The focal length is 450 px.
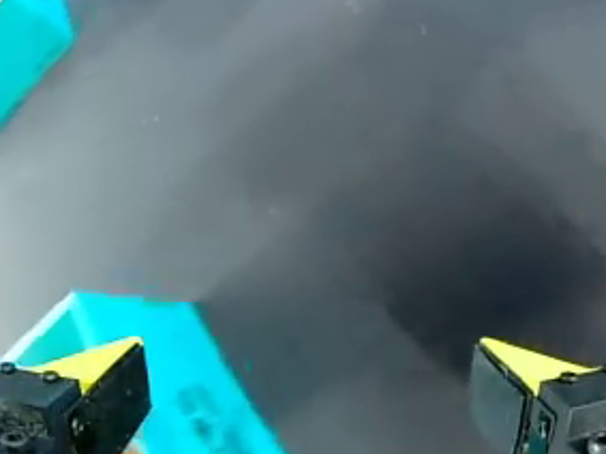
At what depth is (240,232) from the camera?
39.7cm

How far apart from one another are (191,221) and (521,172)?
0.958ft

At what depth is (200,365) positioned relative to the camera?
345 millimetres

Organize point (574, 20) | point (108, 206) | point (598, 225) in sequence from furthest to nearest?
point (108, 206) → point (574, 20) → point (598, 225)

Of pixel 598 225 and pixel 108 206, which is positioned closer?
pixel 598 225

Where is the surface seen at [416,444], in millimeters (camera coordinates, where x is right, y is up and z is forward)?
(86, -171, 317)

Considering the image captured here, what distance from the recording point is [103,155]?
0.472m

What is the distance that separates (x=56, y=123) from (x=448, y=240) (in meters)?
0.487

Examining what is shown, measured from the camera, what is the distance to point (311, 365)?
355mm

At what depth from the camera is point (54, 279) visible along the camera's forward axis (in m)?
0.467

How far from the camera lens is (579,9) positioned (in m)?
0.324

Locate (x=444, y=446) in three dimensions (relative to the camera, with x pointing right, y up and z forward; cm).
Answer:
(10.6, -17.2, 30.9)

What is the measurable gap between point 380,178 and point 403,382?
164 millimetres

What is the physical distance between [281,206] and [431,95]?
0.523 feet

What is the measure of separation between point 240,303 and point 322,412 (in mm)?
115

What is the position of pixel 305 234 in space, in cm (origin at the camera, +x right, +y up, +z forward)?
(0.2, -0.6, 37.7)

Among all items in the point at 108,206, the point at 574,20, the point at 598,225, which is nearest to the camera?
the point at 598,225

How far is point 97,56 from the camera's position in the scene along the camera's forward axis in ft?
1.685

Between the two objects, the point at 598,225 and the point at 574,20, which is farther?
the point at 574,20

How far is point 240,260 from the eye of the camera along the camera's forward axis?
0.392 metres

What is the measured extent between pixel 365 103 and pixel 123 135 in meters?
0.268

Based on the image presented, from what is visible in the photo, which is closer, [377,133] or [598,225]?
[598,225]

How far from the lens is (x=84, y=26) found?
0.540 meters
